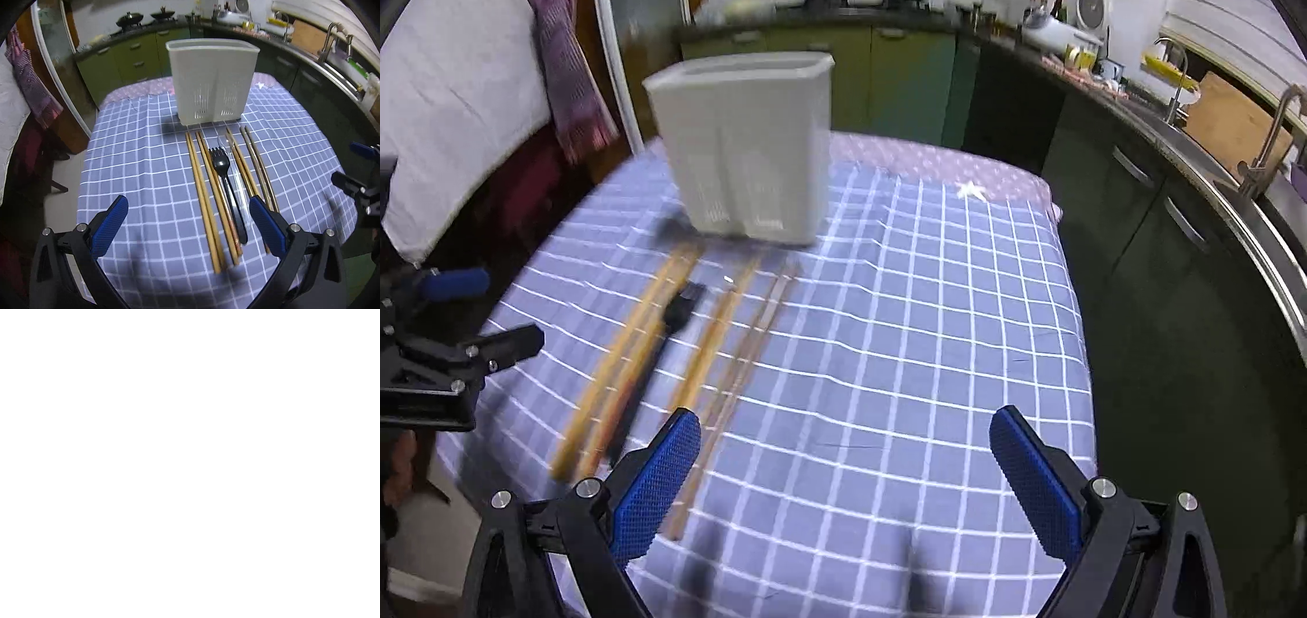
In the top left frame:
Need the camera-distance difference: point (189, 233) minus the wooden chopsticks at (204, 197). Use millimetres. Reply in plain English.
-29 mm.
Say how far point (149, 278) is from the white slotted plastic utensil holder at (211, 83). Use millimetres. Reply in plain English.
It comes to 319 mm.
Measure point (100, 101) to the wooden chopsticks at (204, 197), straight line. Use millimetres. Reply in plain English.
Just about 1796 mm.
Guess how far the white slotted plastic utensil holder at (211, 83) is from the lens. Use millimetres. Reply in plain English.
About 218 mm from the camera.
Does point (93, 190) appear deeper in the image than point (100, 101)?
no
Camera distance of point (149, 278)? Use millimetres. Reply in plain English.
153 mm or so.
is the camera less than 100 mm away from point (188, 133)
no
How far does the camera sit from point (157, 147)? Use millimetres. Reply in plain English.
The camera is 280 mm from point (157, 147).
